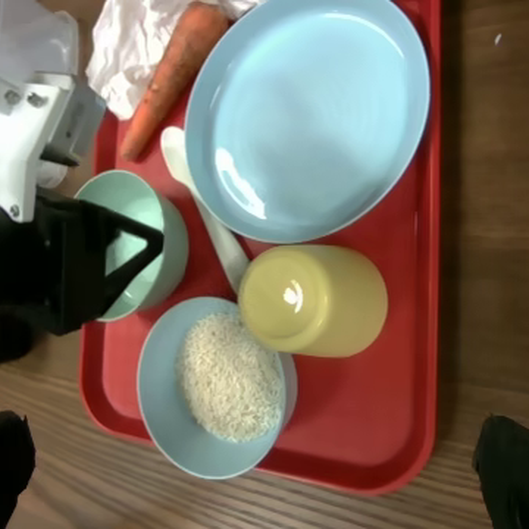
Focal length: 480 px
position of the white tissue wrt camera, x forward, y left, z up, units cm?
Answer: (41.2, 10.2, 20.3)
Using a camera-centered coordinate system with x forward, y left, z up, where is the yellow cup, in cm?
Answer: (24.4, -3.1, -1.4)
